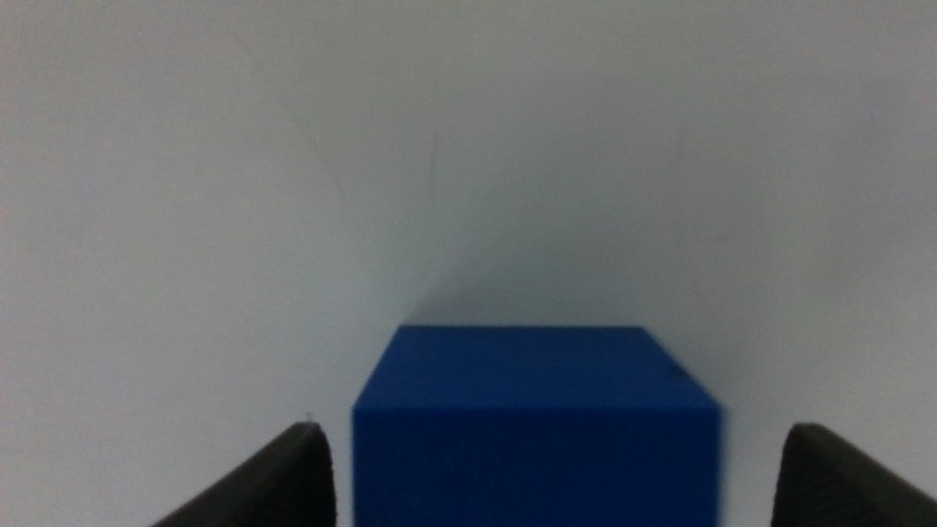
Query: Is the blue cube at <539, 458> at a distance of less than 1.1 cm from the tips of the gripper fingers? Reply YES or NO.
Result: NO
